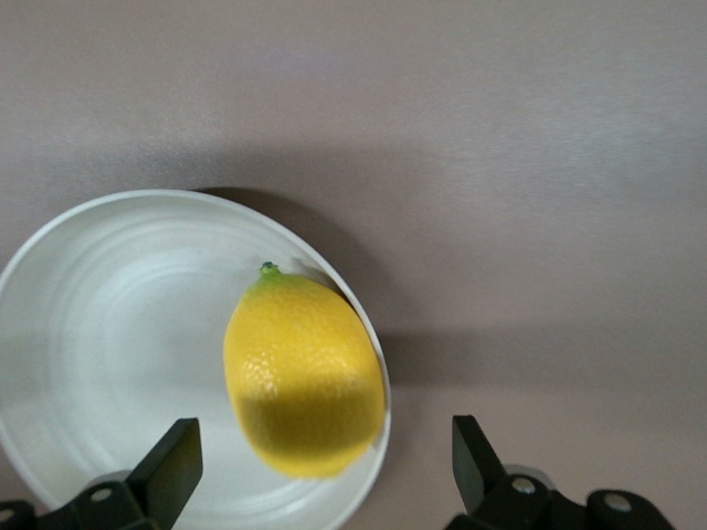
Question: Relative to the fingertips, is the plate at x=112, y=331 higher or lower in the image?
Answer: higher

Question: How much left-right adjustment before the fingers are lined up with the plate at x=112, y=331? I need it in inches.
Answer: 4.5 inches to the left

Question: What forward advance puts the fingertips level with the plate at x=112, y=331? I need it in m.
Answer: 0.059 metres

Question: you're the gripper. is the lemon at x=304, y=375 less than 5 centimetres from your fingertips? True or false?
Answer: true

